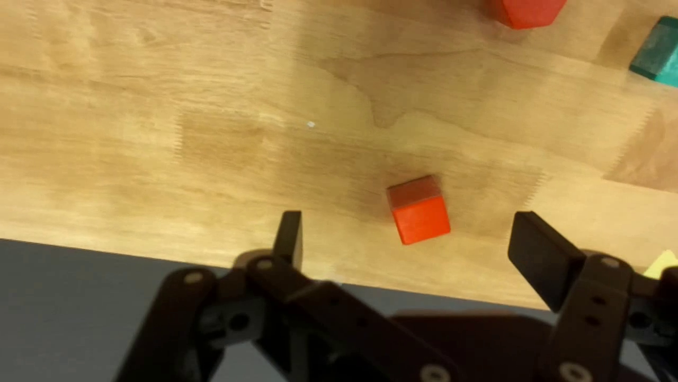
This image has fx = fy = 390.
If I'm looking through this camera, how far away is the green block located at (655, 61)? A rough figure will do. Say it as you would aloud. Twenty-three centimetres.
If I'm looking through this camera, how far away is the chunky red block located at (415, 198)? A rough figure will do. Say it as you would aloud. Twenty-eight centimetres.
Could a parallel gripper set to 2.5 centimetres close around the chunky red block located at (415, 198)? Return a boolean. False
